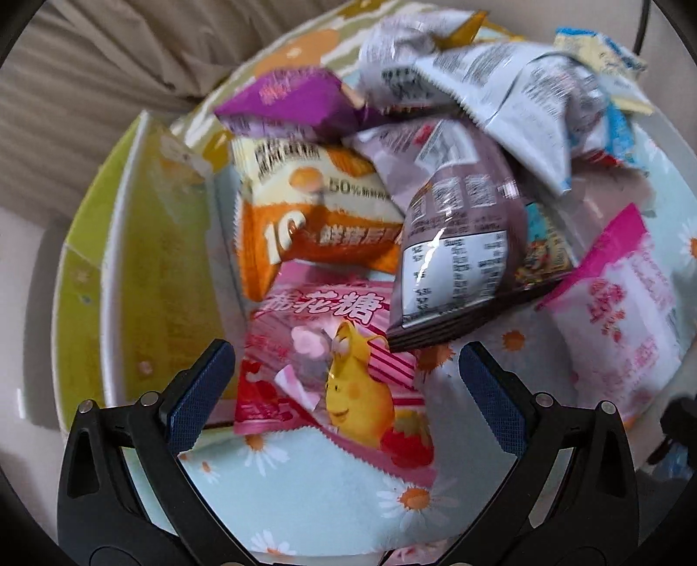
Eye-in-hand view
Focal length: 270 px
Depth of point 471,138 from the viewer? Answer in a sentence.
The camera is separated from point 471,138 by 111 millimetres.
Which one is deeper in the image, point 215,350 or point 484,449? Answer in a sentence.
In terms of distance to the camera, between point 484,449 and point 215,350 the larger belongs to point 484,449.
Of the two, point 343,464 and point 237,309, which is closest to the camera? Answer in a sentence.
In the comparison between point 343,464 and point 237,309, the closer to the camera is point 343,464.
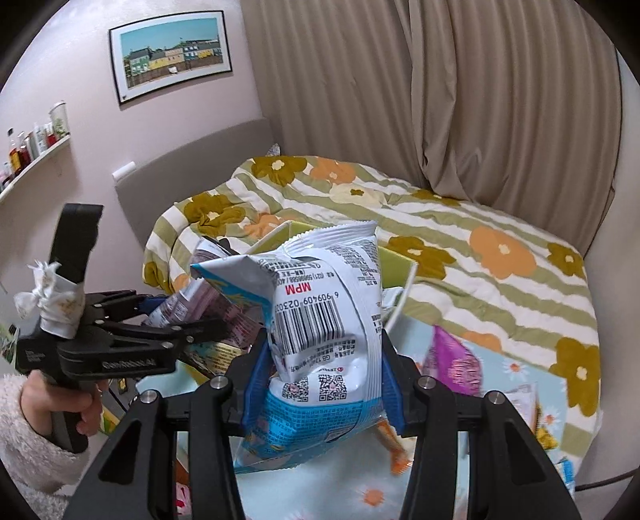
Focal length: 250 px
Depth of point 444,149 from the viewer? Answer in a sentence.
The camera is separated from point 444,149 by 912 millimetres.
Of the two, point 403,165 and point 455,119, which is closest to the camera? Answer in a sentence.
In the comparison between point 403,165 and point 455,119, the closer to the camera is point 455,119.
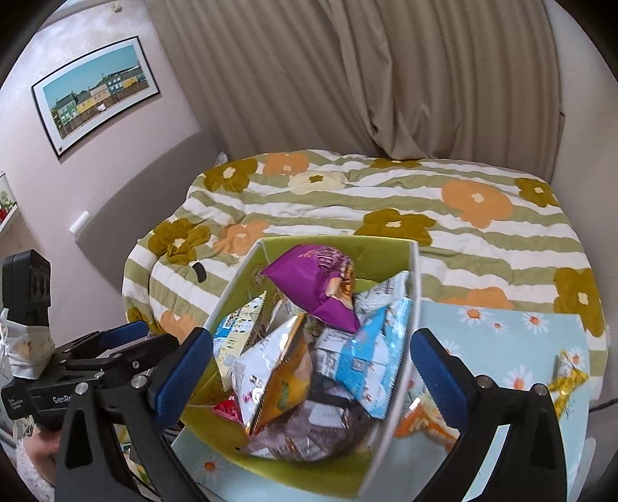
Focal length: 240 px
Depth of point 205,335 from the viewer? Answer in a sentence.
The camera is separated from point 205,335 by 96 millimetres.
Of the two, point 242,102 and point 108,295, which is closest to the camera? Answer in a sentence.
In the comparison between point 242,102 and point 108,295, the closer to the camera is point 108,295.
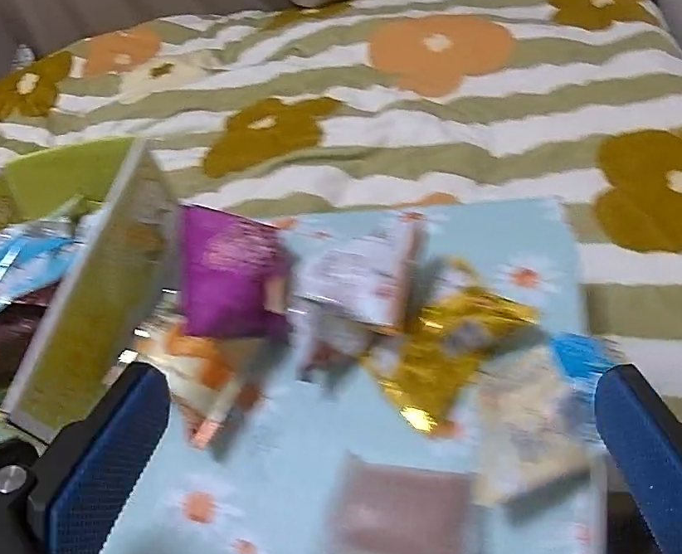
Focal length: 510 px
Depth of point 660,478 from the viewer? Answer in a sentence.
The camera is separated from point 660,478 by 75 millimetres.
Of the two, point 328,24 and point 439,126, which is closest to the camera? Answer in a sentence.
In the comparison between point 328,24 and point 439,126, the closer to the camera is point 439,126.
